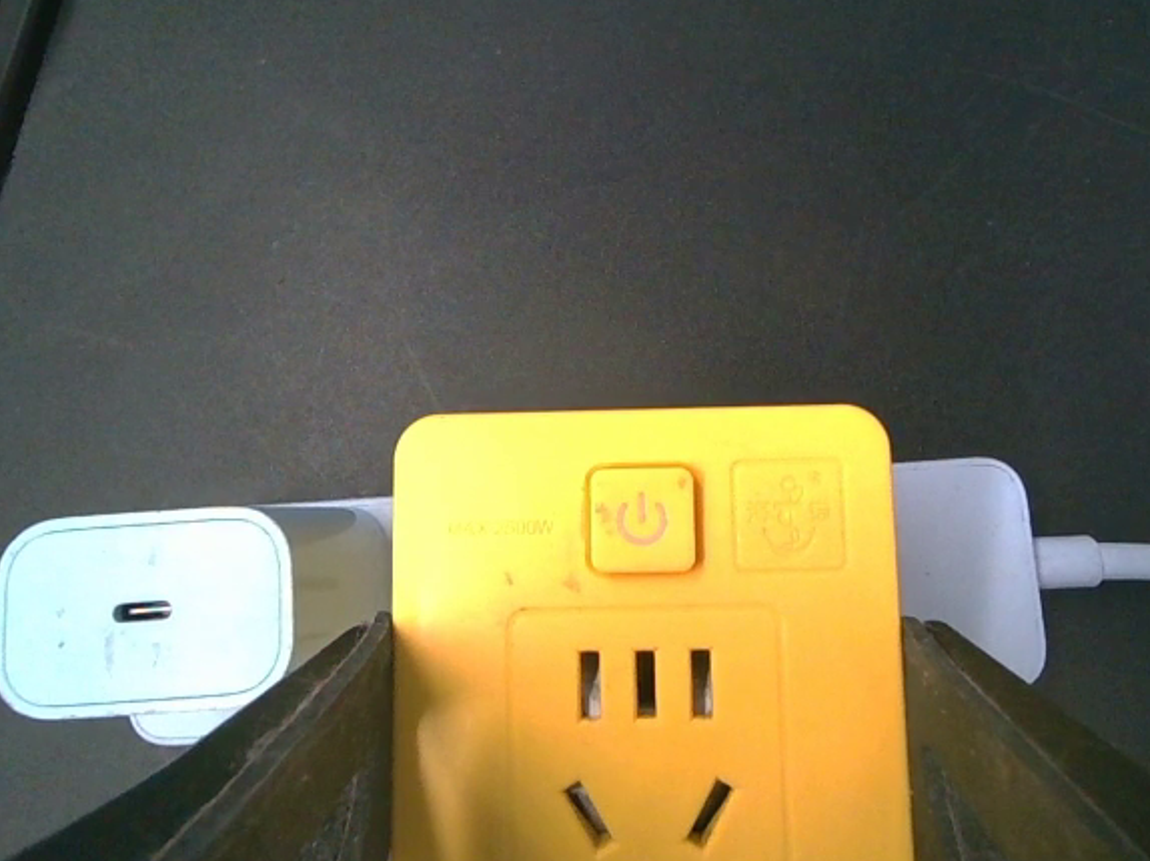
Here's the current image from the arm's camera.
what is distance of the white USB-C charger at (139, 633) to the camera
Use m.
approximately 0.109 m

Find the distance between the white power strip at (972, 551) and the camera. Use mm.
approximately 149 mm

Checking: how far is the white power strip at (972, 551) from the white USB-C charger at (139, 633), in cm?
approximately 14.1 cm

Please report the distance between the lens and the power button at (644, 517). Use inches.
approximately 3.6 in

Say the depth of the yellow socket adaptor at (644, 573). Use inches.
approximately 3.6 in

